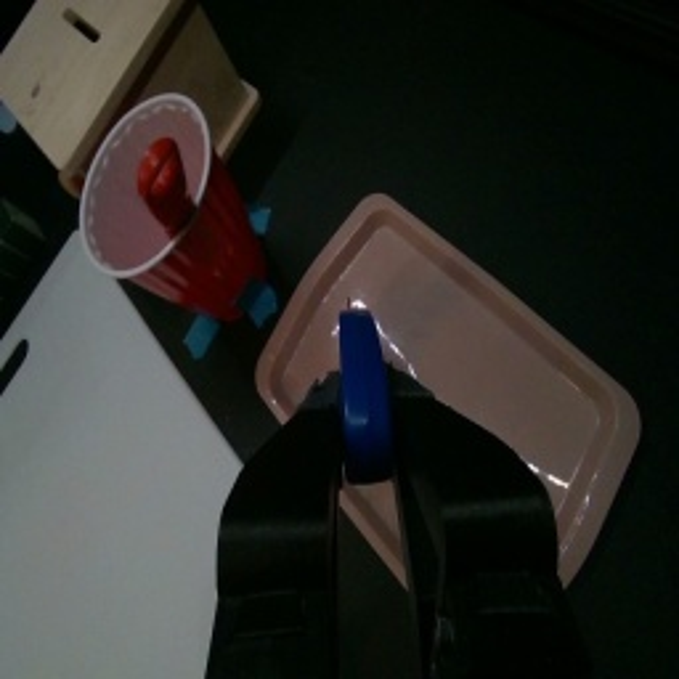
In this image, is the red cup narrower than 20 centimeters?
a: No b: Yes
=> b
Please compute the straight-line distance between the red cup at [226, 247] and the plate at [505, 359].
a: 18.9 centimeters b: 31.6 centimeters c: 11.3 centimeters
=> a
